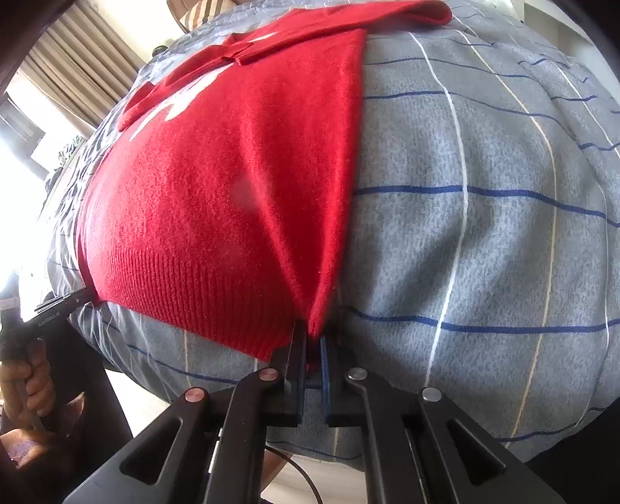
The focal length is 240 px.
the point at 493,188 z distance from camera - 66 mm
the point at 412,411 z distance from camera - 61 mm
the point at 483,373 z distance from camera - 65 mm
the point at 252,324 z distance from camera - 104 mm
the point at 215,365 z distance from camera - 112 mm
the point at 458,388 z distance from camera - 71 mm
